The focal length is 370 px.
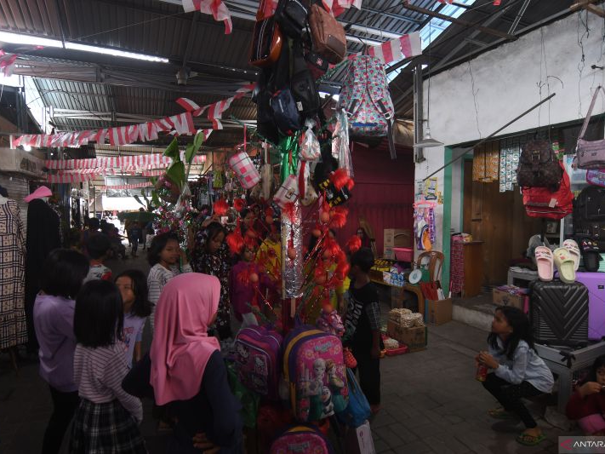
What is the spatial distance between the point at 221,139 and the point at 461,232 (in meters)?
8.17

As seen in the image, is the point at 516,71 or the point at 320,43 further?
the point at 516,71

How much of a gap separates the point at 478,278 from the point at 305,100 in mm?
5675

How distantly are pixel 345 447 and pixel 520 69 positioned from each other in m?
5.07

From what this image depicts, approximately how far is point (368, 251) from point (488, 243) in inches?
193

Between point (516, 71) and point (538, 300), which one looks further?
point (516, 71)

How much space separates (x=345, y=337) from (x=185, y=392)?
1.88m

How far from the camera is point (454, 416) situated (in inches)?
131

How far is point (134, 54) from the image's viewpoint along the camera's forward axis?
18.8ft

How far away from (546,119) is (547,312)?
7.98 ft

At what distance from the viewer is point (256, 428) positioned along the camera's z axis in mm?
2264

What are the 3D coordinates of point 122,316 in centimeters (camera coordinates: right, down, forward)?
(-99, 49, 197)

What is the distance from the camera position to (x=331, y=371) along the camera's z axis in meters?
2.02

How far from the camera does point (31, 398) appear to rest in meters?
3.54

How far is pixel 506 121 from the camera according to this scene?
5129 millimetres

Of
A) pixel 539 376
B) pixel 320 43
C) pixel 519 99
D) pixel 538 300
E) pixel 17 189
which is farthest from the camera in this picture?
pixel 17 189

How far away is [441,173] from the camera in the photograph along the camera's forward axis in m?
6.06

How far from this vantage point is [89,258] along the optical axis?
3.73 m

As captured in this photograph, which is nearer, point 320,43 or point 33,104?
point 320,43

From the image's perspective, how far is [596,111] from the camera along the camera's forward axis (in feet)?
13.8

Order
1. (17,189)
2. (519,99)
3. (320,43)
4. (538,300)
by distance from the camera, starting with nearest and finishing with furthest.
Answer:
(320,43) < (538,300) < (519,99) < (17,189)

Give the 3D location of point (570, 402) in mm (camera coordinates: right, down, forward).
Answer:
(2040, 1338, 2888)

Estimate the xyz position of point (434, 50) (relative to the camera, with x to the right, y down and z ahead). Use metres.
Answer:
(2.10, -2.82, 5.98)
